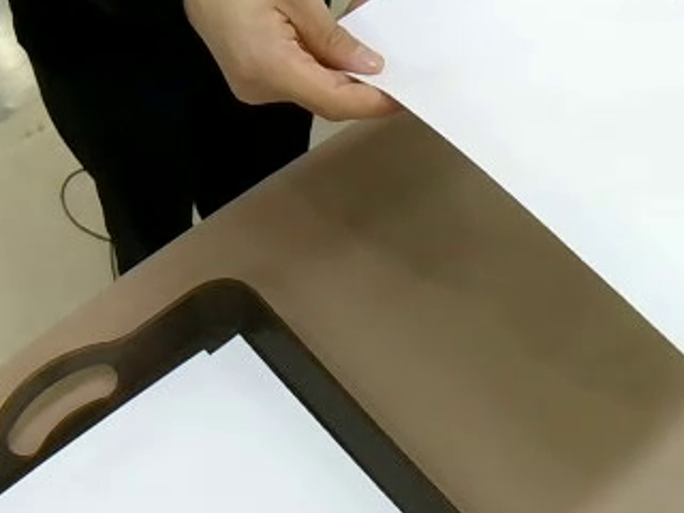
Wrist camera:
Distance of the held sheet at (661, 137) from the lens?
Answer: 38.2 cm
Could you check which is nearer to the camera, pixel (225, 319) or pixel (659, 129)?
Answer: pixel (659, 129)
Determine whether pixel (640, 494) is located at a distance greater than 100 cm from the camera.
Answer: no
From where the camera stands, is pixel (210, 415) or pixel (490, 80) closer?
Answer: pixel (490, 80)
